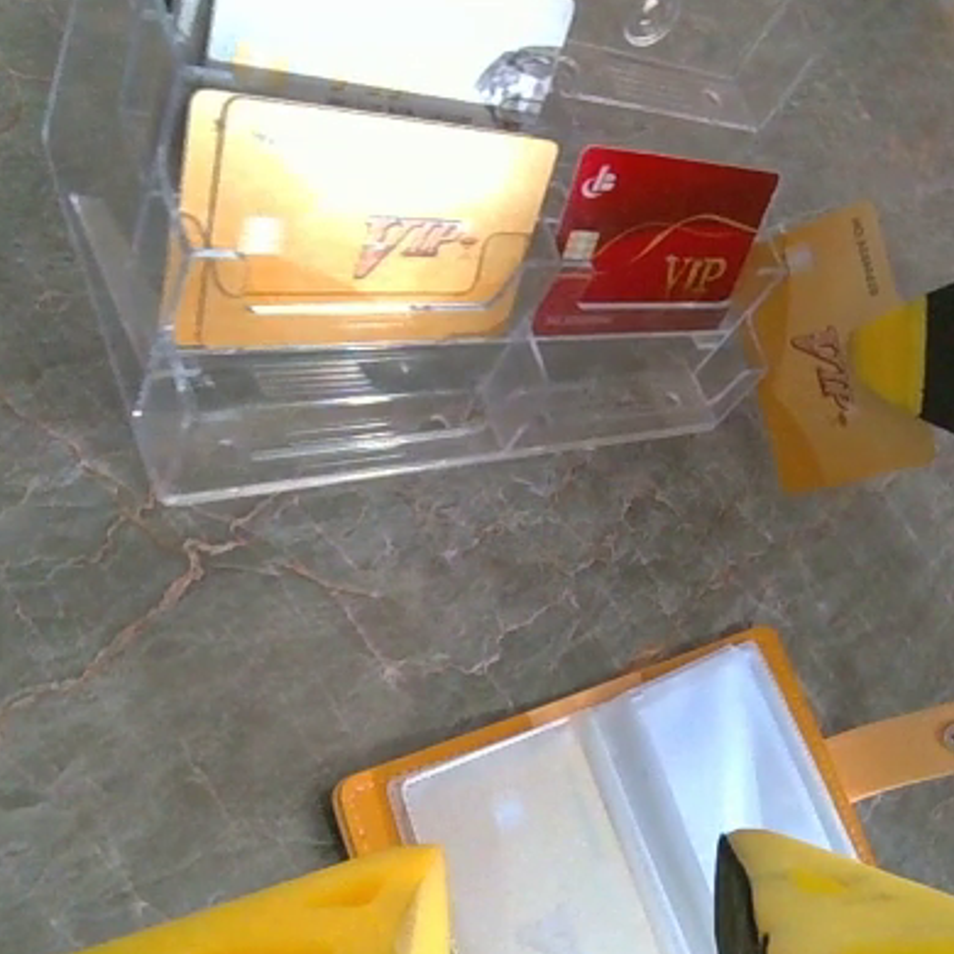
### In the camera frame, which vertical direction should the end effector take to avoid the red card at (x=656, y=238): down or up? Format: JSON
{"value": "down"}

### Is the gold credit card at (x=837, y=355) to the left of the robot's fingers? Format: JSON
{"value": false}

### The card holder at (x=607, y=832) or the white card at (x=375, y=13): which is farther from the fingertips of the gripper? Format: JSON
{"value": "white card"}

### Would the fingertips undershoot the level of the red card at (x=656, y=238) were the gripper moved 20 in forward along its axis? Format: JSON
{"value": false}

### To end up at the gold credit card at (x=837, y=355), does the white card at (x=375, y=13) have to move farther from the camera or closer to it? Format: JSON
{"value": "farther"}

